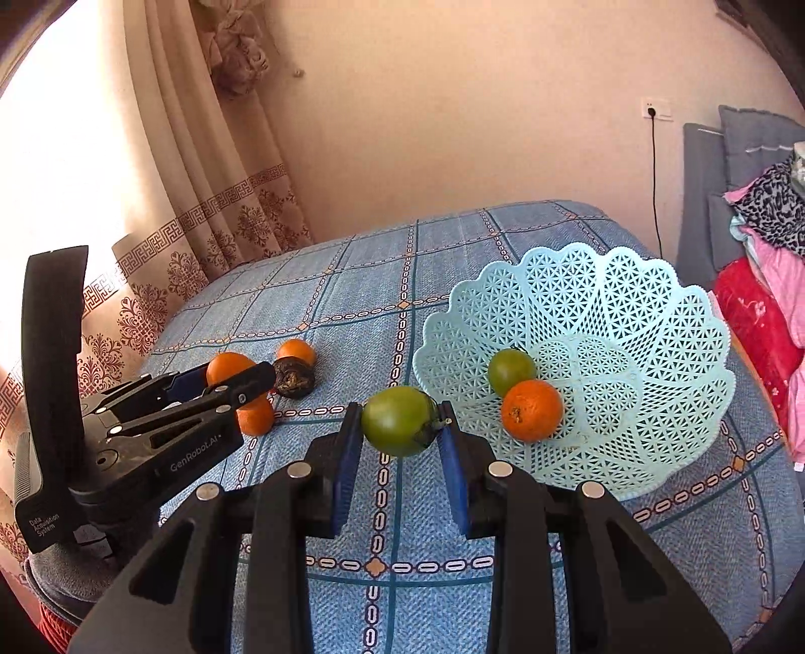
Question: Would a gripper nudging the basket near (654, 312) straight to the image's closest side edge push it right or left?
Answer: right

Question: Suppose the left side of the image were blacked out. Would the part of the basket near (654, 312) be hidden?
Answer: no

